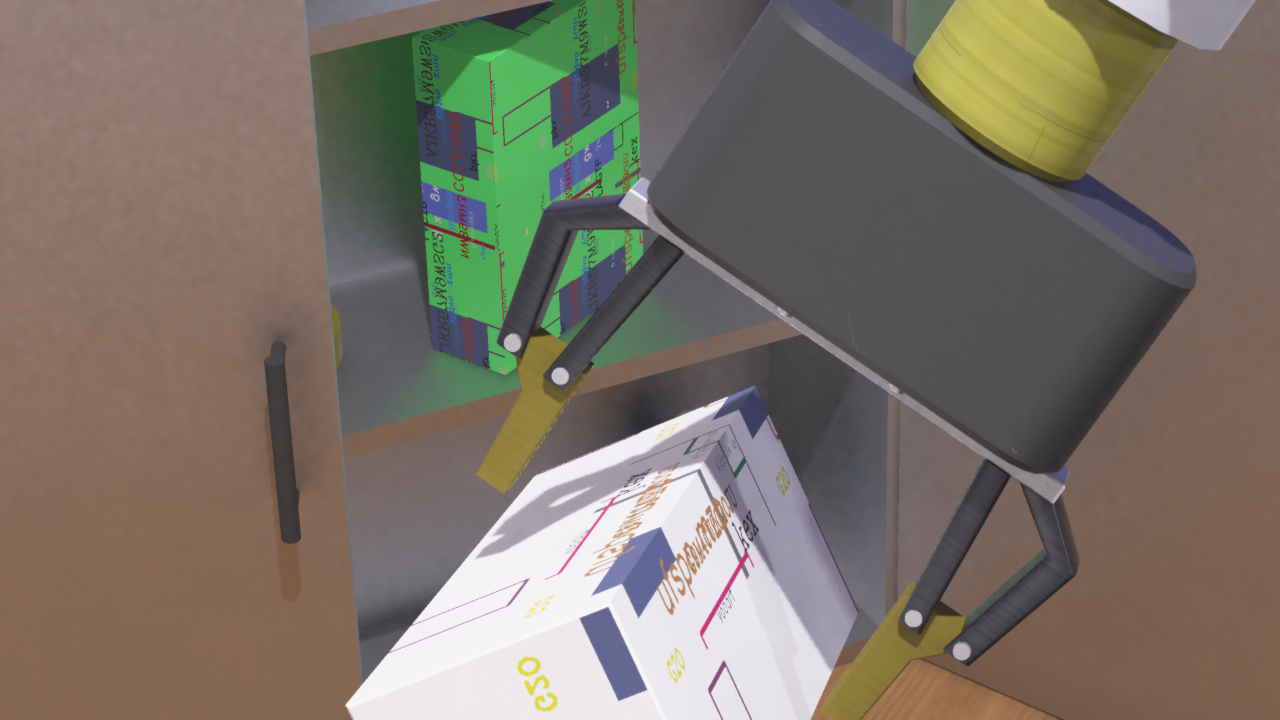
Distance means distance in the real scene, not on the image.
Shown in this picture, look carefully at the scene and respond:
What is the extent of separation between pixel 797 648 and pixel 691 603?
7.9 centimetres

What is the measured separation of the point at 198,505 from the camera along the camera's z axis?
1.952m

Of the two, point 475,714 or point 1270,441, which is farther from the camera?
point 1270,441

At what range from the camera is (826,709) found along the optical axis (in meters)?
0.915

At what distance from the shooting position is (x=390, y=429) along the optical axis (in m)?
2.164

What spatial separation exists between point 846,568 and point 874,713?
0.126 m

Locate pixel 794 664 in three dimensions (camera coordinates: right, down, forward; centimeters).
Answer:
(4.1, 8.2, 93.8)

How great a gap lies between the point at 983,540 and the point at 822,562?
4.429 ft

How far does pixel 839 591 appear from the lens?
3.306ft

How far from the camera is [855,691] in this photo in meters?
0.913

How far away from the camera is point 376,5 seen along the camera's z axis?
2030 millimetres

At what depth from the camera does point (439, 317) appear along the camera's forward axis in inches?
87.33

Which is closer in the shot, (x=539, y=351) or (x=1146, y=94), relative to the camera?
(x=539, y=351)

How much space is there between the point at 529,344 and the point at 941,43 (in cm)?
13.5

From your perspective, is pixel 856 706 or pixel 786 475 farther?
pixel 786 475

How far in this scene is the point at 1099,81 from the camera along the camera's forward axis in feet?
2.774

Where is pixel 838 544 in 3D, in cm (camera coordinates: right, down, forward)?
(14.0, 13.0, 246.6)

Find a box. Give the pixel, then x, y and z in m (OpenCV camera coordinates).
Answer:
[636,591], at (-0.001, 0.055, 0.839)
